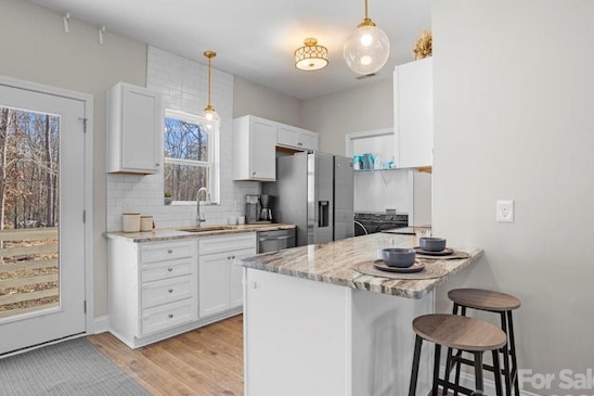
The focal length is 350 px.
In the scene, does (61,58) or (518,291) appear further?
(61,58)

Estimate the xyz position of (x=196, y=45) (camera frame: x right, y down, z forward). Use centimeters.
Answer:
(-103, -156, 351)

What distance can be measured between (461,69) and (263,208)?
2896 millimetres

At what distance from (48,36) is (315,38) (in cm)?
235

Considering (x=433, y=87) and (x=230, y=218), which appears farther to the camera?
(x=230, y=218)

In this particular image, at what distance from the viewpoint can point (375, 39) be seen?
190 cm

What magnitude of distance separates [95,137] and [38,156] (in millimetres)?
487

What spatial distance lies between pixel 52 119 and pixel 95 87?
0.49 meters

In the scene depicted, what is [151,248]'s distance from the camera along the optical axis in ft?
9.24

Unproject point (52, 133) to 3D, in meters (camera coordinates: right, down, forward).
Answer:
(-2.06, -0.54, 2.83)

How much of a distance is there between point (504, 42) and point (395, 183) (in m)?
2.89

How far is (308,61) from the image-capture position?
3.38 meters

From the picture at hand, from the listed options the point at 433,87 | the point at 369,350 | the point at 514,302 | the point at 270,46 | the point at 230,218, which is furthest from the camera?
the point at 230,218

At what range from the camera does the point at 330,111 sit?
521 centimetres

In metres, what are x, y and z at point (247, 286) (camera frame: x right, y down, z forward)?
(-0.25, 0.44, 1.71)

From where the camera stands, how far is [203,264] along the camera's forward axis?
322 centimetres

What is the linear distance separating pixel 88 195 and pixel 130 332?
125 cm

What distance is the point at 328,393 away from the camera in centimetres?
143

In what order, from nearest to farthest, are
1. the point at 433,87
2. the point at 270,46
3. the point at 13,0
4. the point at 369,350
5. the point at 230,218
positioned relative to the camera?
the point at 369,350 < the point at 433,87 < the point at 13,0 < the point at 270,46 < the point at 230,218

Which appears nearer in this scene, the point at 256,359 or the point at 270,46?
the point at 256,359

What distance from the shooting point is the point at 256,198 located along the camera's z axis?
453cm

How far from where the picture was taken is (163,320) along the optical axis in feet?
9.51

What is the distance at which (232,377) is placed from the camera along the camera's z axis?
232cm
